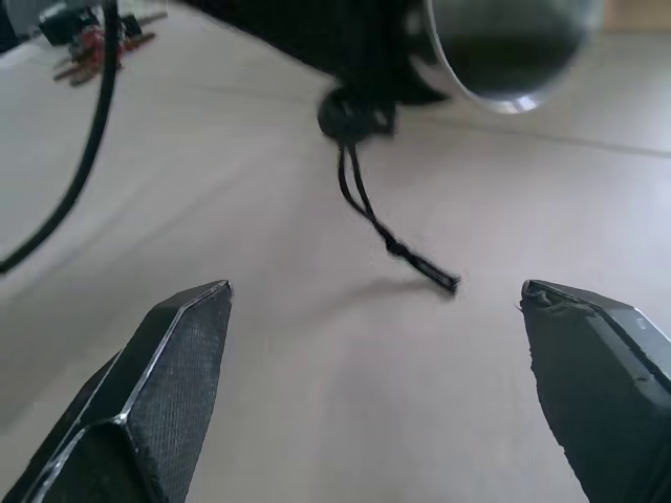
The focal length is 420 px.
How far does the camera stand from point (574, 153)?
0.609 ft

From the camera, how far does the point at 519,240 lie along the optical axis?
0.521 ft

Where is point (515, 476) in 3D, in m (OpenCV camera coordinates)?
(0.048, 0.059, 0.107)

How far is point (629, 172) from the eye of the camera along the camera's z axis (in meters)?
0.17

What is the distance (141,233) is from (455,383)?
0.17m

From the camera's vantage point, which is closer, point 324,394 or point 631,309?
point 631,309

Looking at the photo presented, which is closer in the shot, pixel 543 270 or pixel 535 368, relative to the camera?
pixel 535 368

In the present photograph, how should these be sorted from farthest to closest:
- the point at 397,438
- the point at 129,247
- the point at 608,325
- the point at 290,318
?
the point at 129,247 → the point at 290,318 → the point at 397,438 → the point at 608,325

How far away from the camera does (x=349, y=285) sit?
0.16m

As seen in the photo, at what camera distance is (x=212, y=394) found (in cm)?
8.6

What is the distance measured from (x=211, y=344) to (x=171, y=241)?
4.98 inches

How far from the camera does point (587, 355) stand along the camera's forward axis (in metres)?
0.07

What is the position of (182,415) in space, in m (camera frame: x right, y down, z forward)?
(-0.026, 0.028, 0.071)

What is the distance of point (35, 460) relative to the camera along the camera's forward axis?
0.171ft

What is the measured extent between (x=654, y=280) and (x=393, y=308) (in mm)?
87

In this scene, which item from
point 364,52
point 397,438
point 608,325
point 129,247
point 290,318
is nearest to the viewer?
point 608,325

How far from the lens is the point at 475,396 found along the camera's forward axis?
12.3 cm

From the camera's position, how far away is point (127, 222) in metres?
0.22

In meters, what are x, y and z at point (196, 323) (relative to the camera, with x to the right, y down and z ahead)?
(-0.027, 0.014, 0.080)

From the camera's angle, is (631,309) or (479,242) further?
(479,242)

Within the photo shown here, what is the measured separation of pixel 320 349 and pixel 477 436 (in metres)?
0.06

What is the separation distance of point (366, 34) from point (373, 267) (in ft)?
0.30
